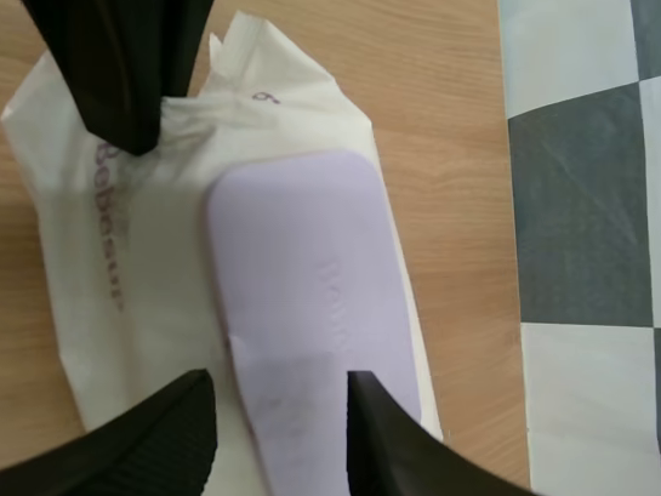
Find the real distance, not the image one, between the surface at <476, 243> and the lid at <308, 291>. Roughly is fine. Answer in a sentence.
The distance is about 21 centimeters.
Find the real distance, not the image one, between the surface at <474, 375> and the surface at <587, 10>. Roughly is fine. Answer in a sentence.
The distance is about 26 centimeters.
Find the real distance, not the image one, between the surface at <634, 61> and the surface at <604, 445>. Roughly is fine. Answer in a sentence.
The distance is about 25 centimeters.
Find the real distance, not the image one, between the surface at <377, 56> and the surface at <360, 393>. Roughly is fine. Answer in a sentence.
The distance is about 23 centimeters.
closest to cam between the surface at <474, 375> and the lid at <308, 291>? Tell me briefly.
Going with the lid at <308, 291>.
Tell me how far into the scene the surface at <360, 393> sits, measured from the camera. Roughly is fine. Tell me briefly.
About 10 centimeters.
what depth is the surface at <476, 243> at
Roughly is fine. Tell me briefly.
32 centimeters, roughly.
